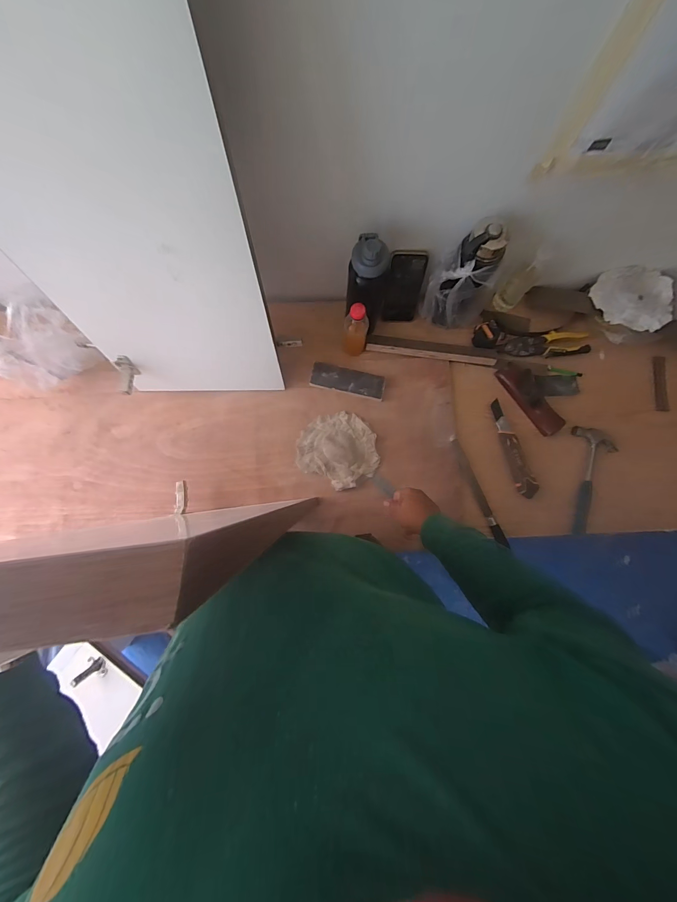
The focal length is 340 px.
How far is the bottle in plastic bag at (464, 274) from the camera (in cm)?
70.7
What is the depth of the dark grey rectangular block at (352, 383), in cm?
80.1
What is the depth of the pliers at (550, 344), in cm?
81.4
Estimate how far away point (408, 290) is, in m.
0.76
